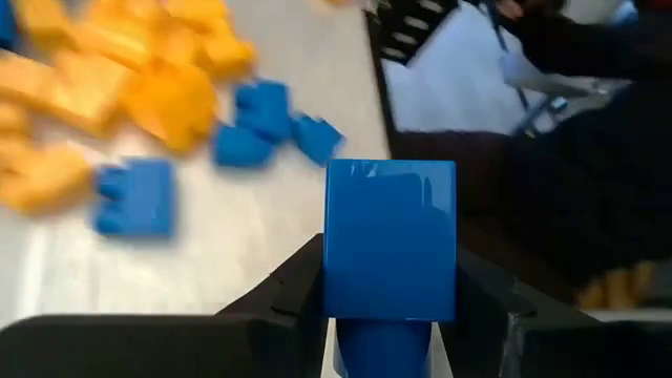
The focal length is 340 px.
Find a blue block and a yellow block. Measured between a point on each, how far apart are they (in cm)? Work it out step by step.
Blue block: pixel (391, 247), depth: about 8.8 cm
Yellow block: pixel (47, 177), depth: about 25.4 cm
Gap across the image: about 23.5 cm
Depth gap = 25.4 - 8.8 = 16.6 cm
Total distance = sqrt(gap across the image^2 + depth gap^2) = sqrt(23.5^2 + 16.6^2) = 28.8 cm
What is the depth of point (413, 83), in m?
1.711
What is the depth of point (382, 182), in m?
0.089
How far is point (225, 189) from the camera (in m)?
0.337
